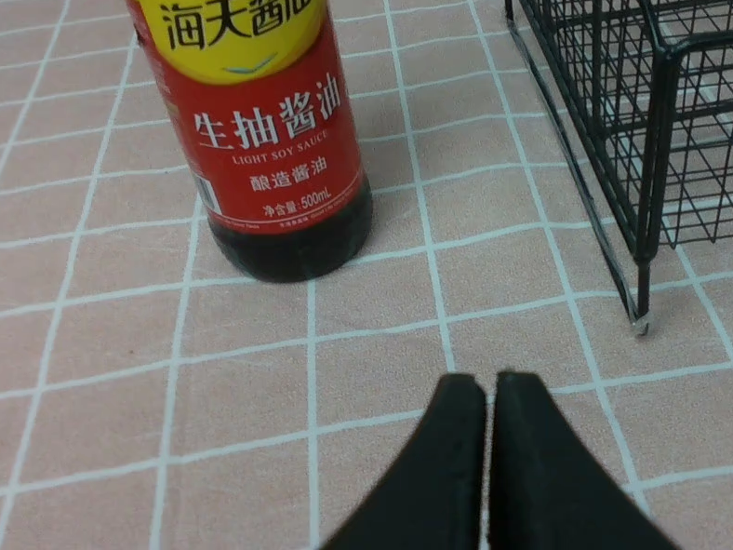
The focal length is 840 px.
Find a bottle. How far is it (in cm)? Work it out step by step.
Pixel: (255, 113)
Edges: (160, 92), (334, 30)
Apparent span = √((334 - 160)² + (92 - 30)²) = 185 px
True span ≈ 6.6 cm
Distance = focal length × true span / apparent span = 840 × 6.6 / 185 = 30.0 cm
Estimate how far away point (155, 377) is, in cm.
33.6
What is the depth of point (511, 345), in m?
0.34
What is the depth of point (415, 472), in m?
0.09
